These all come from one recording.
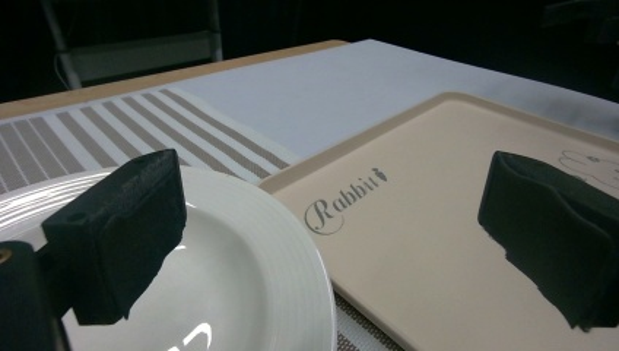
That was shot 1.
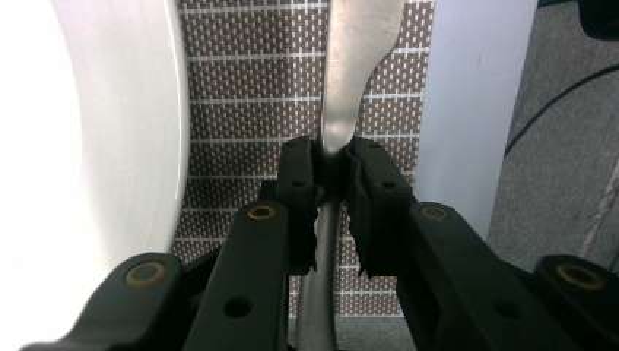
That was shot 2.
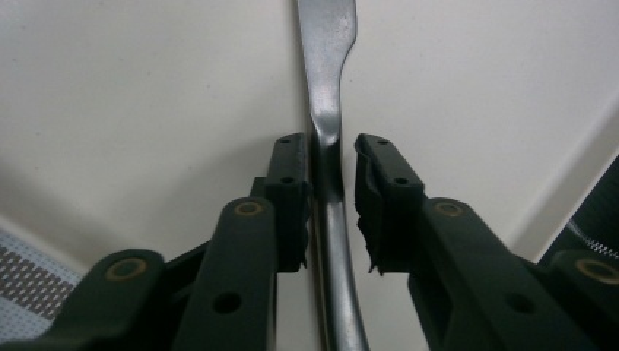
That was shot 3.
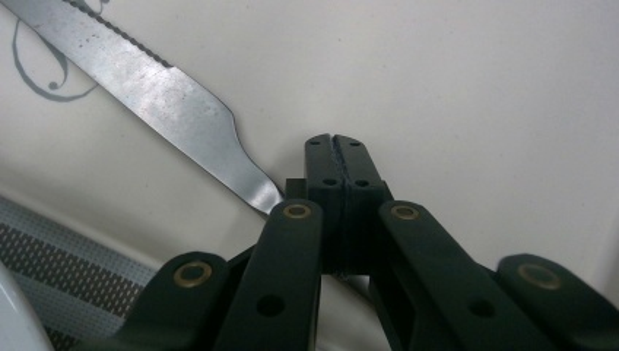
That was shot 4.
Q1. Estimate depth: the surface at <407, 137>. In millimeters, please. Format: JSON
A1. {"result_mm": 114}

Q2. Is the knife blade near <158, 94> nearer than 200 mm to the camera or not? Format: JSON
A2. {"result": true}

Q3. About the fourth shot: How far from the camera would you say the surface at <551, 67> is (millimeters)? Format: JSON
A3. {"result_mm": 125}

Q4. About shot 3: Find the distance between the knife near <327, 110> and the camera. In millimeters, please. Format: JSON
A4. {"result_mm": 103}

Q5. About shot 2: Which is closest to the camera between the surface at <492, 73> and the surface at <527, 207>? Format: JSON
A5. {"result": "surface at <492, 73>"}

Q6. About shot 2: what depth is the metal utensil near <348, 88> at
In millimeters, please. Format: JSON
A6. {"result_mm": 97}

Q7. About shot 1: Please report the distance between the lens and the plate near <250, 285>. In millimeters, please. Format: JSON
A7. {"result_mm": 164}

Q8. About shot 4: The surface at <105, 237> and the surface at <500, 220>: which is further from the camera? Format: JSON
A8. {"result": "surface at <500, 220>"}

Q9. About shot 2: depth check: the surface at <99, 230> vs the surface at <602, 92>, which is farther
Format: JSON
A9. {"result": "surface at <602, 92>"}

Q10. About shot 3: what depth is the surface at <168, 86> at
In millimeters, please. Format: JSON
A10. {"result_mm": 90}

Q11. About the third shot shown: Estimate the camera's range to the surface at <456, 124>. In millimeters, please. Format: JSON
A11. {"result_mm": 129}

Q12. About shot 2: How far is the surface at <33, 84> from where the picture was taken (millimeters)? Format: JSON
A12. {"result_mm": 93}

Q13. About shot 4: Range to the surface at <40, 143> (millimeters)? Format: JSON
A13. {"result_mm": 98}

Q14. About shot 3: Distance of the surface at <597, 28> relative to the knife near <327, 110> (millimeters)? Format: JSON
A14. {"result_mm": 149}

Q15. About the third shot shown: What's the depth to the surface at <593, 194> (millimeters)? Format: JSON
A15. {"result_mm": 165}

